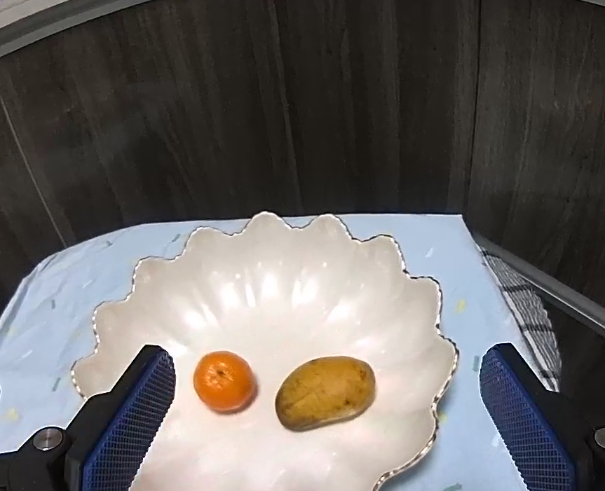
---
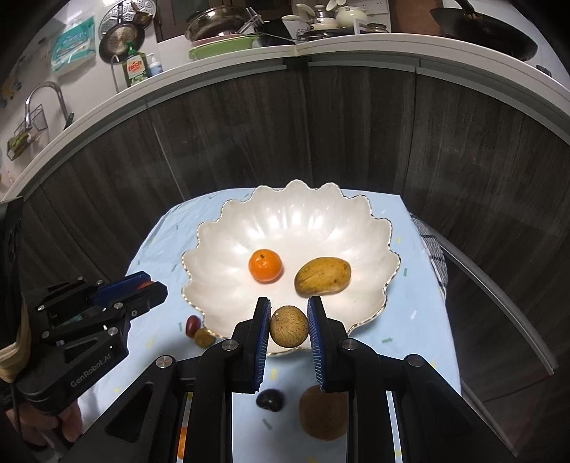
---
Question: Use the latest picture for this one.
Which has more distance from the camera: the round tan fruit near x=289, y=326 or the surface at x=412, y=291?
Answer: the surface at x=412, y=291

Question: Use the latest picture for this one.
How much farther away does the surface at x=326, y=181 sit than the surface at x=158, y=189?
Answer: about 18 centimeters

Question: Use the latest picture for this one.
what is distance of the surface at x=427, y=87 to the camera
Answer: about 24 centimeters

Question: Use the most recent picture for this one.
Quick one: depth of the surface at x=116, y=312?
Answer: about 10 centimeters

